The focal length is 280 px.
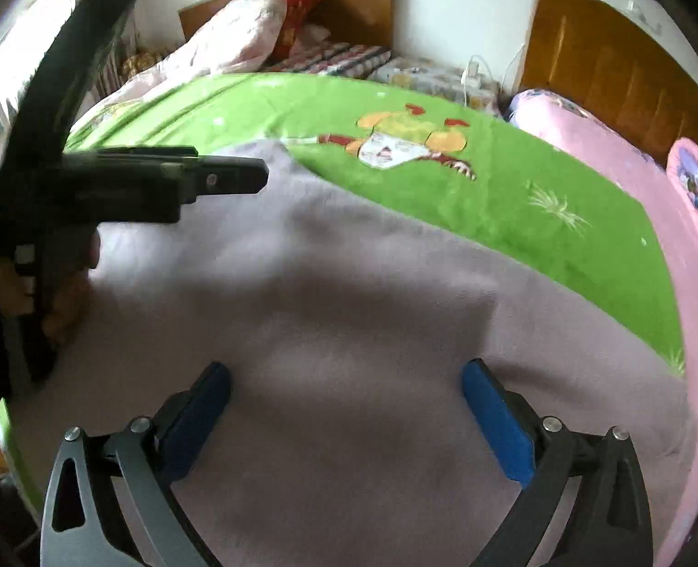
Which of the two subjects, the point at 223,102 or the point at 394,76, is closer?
the point at 223,102

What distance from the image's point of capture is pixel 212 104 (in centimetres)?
28.6

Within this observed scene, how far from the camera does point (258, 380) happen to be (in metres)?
0.104

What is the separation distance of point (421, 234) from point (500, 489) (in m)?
0.128

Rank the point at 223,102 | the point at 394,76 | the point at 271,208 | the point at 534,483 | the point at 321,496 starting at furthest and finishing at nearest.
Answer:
1. the point at 394,76
2. the point at 223,102
3. the point at 271,208
4. the point at 321,496
5. the point at 534,483

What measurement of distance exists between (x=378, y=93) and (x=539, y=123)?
2.056ft

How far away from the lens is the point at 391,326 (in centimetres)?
11.7

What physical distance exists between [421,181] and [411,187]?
1.2 centimetres

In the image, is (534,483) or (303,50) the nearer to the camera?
(534,483)

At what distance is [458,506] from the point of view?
0.075 meters

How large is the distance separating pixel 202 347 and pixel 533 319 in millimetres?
156

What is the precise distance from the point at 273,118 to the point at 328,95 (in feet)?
0.264

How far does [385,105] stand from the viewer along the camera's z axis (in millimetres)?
261

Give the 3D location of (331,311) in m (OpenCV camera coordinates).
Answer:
(-0.007, 0.012, 0.121)

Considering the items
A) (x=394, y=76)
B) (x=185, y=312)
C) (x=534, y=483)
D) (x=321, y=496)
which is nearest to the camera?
(x=534, y=483)

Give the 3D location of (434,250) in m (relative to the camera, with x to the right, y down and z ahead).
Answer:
(0.043, -0.016, 0.136)

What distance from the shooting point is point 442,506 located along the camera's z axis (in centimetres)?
7.6

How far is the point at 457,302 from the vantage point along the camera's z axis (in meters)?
0.120

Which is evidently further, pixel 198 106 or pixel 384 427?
pixel 198 106

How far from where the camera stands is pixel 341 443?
0.091 m

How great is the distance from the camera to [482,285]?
124 mm

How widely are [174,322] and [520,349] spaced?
0.537 ft

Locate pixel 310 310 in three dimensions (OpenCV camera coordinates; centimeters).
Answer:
(-1.7, 1.2, 12.1)
